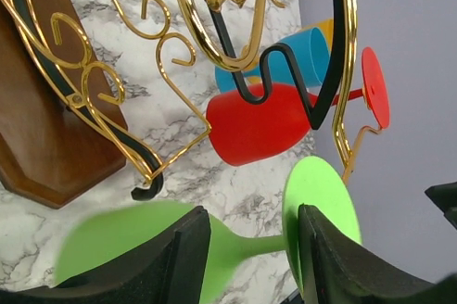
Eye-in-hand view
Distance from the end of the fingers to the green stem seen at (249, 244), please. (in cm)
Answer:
3.2 centimeters.
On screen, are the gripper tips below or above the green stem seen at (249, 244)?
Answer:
Above.
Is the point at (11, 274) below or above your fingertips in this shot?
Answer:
Below.
